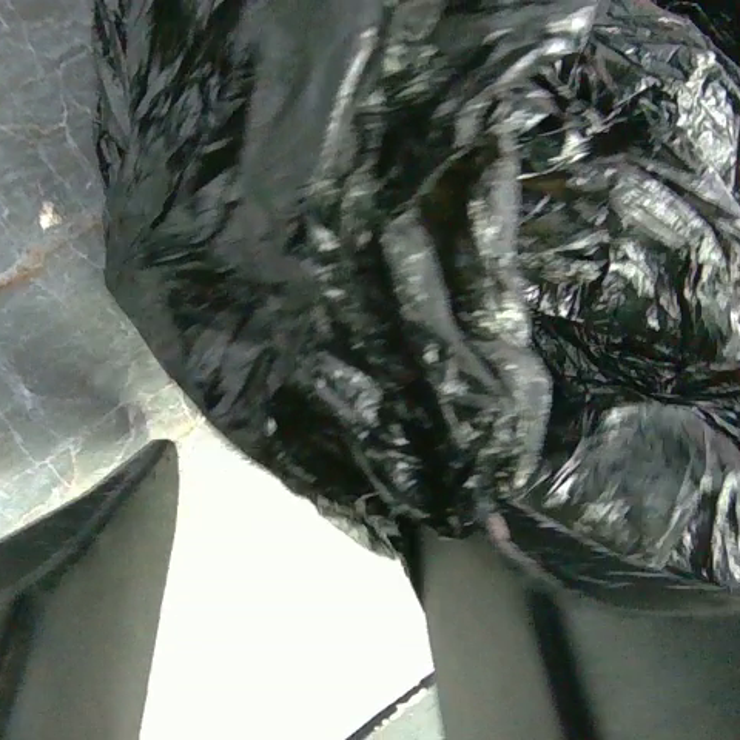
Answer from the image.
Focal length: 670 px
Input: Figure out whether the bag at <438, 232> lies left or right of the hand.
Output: right
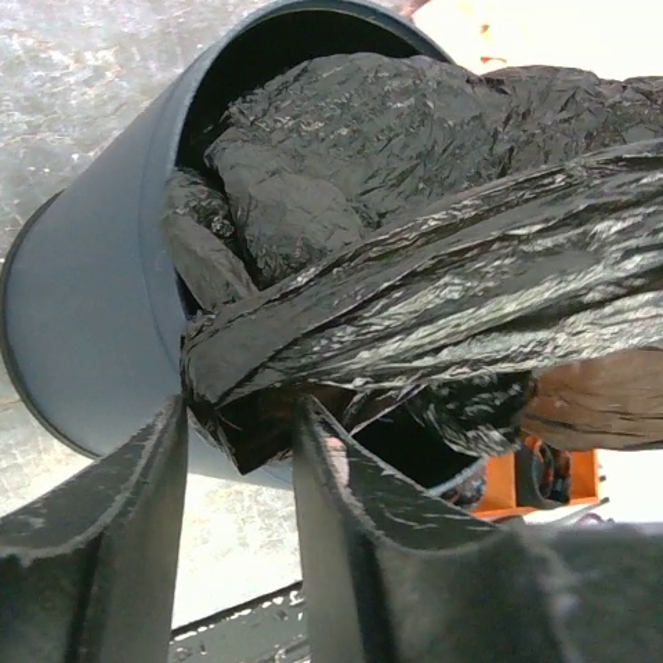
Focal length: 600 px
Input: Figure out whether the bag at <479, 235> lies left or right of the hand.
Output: right
